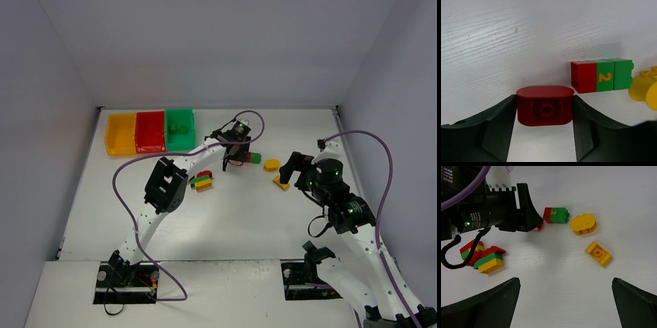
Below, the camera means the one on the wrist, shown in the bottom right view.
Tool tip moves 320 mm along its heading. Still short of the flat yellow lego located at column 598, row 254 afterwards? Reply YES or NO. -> NO
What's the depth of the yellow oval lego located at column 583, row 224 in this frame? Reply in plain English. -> In camera coordinates, the yellow oval lego located at column 583, row 224 has a depth of 370 mm.
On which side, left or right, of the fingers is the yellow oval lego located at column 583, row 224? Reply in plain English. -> To reach the yellow oval lego located at column 583, row 224, the hand has to go right.
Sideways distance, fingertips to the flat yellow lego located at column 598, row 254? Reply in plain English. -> Taken left-right from the claw, the flat yellow lego located at column 598, row 254 is located 78 mm to the right.
